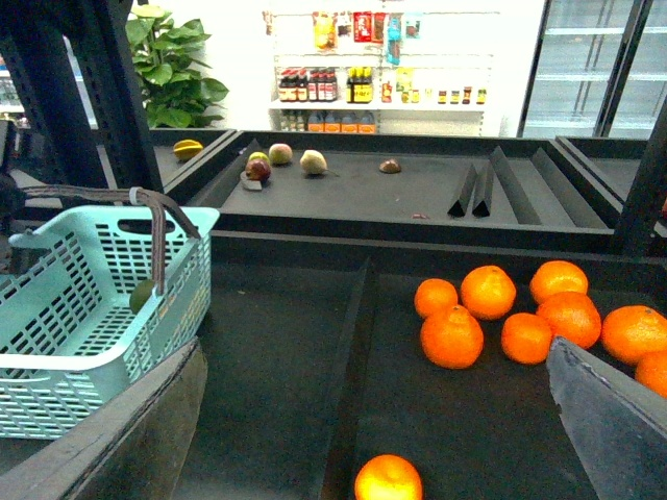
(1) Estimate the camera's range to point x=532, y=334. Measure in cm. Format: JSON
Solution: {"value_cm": 61.5}
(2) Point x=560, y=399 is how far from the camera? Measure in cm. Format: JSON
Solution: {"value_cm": 9.4}
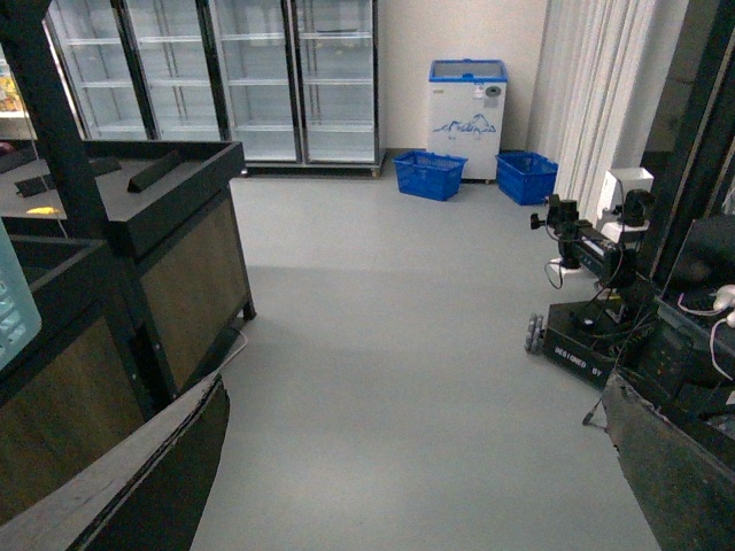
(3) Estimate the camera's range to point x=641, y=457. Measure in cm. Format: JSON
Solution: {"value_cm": 8.6}
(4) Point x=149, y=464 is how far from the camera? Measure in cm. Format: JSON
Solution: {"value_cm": 7.2}
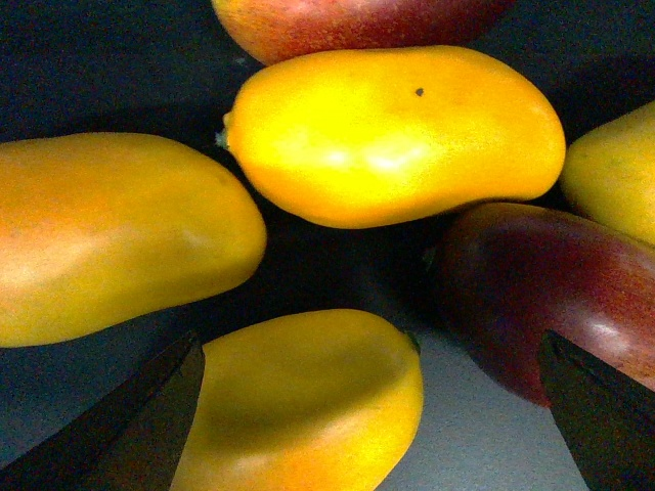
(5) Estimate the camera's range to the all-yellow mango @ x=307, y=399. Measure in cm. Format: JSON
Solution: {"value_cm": 10.7}
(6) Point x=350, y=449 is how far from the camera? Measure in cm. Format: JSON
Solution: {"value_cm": 10.3}
